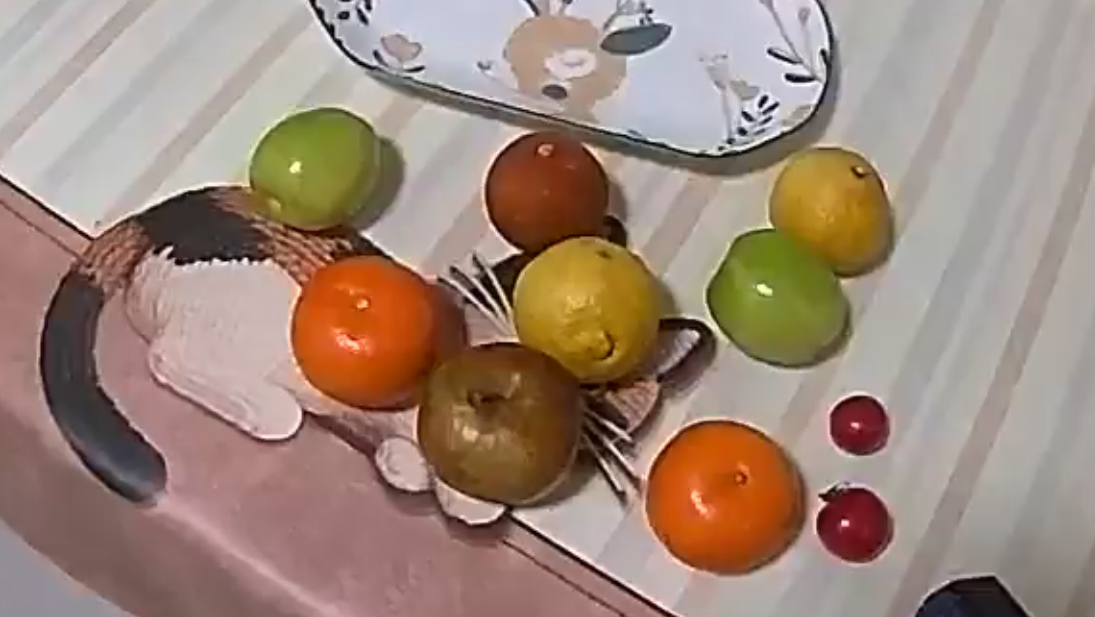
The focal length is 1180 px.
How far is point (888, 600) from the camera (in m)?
0.468
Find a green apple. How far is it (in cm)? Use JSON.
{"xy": [317, 168], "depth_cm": 52.1}
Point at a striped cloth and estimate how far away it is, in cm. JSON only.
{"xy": [1086, 168], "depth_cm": 58.2}
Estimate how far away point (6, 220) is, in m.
0.557
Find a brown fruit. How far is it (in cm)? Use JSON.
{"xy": [552, 191], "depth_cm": 51.2}
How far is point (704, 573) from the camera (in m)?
0.476
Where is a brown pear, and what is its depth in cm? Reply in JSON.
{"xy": [504, 421], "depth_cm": 45.3}
